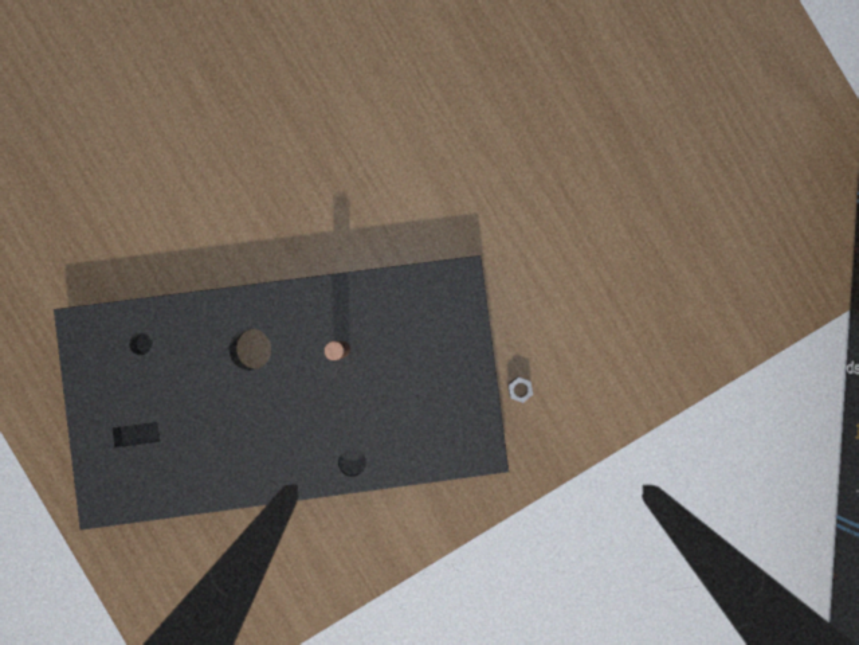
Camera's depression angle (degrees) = 89 deg
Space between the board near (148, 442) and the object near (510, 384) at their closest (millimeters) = 5 mm
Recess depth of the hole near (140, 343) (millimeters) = 6 mm
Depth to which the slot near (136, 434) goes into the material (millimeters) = 6 mm
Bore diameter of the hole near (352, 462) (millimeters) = 12 mm
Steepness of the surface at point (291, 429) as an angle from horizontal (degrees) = 0 deg
